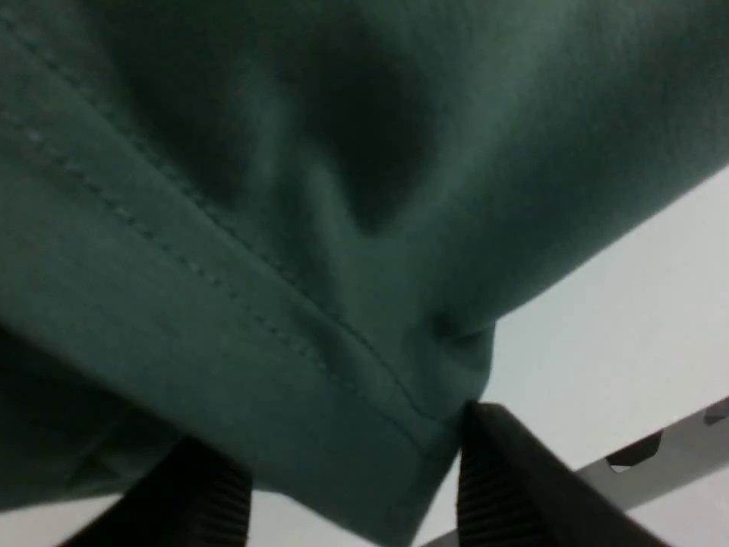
(1) What's the z-distance of pixel x=244, y=460 from the camera? Give it in inches. Just the number.
Solution: 4.0
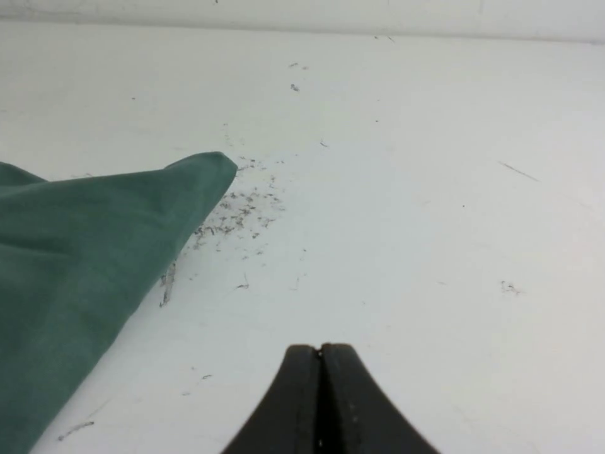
(2) What's the z-distance of pixel x=244, y=347 from the camera? Give it in inches. Just the number.
Solution: 12.3
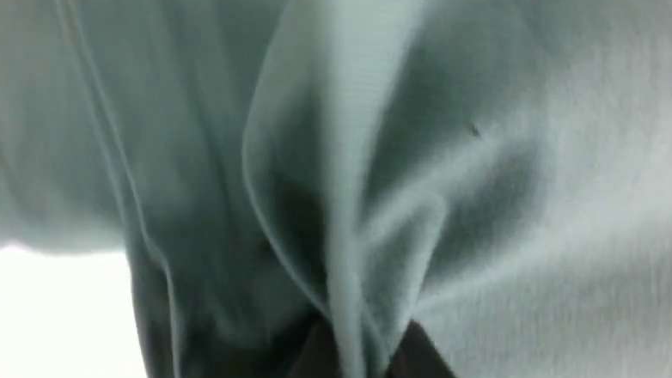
(3) What's the z-distance of pixel x=448, y=16 from the camera? Give it in inches. Just the number.
Solution: 6.7
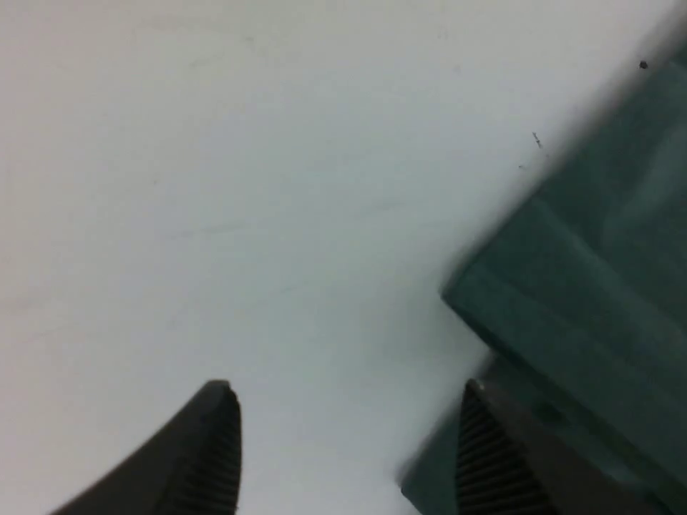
(4) What's the z-distance of pixel x=232, y=415 from the camera? Give it in inches. Just the number.
Solution: 4.2
